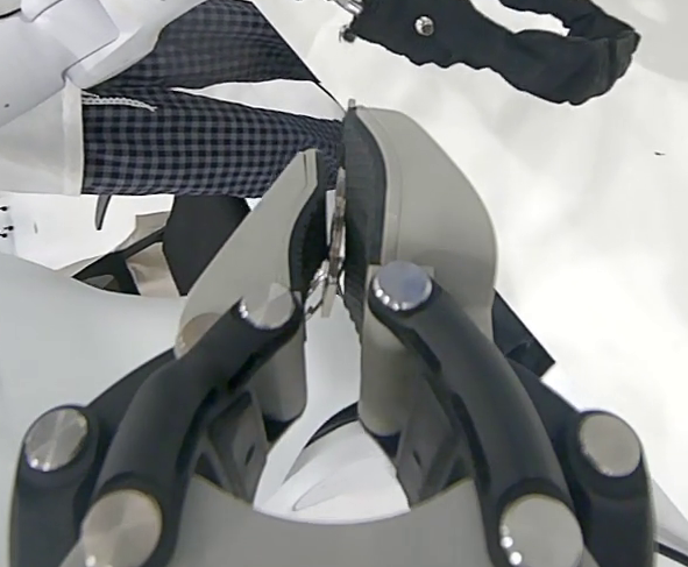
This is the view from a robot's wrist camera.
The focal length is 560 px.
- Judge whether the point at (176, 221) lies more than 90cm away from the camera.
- yes
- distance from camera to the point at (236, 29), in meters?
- about 1.011m
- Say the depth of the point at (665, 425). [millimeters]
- about 457mm
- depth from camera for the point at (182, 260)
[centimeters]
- about 151.0cm
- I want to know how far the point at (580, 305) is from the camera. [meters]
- about 0.485m
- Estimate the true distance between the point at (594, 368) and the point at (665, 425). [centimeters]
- about 6.6cm
